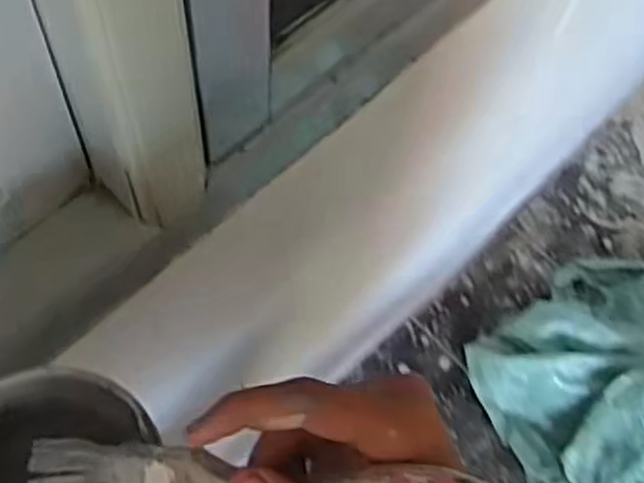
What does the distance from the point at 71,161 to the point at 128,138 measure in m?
0.073

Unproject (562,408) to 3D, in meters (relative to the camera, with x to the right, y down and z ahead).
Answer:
(0.431, 0.298, 1.452)

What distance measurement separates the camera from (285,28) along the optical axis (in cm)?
46.8

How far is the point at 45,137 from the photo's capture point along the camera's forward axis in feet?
1.389

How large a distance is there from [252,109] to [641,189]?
151.5 centimetres

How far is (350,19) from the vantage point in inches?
20.06

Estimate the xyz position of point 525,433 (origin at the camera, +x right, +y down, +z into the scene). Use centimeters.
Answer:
(37.3, 35.1, 148.7)

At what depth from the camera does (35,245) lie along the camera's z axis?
0.483 m

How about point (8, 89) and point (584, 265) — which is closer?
point (8, 89)

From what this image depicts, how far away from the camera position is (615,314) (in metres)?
1.587

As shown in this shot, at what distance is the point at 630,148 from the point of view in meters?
1.858

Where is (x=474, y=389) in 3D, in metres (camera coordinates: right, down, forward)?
(0.289, 0.282, 1.537)

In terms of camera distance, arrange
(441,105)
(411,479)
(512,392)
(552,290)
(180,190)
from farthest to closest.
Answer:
1. (552,290)
2. (512,392)
3. (441,105)
4. (180,190)
5. (411,479)

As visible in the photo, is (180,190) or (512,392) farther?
(512,392)

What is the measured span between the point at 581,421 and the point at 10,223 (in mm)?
1220

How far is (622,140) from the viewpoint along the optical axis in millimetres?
1868

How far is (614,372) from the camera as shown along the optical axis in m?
1.405

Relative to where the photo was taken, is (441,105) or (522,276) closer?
(441,105)

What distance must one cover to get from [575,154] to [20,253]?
5.118ft

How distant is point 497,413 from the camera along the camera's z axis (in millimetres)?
1513

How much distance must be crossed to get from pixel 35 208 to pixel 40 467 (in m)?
0.179

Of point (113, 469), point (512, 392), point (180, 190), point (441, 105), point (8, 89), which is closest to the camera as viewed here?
point (113, 469)

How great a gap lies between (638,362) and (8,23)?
1.270 m
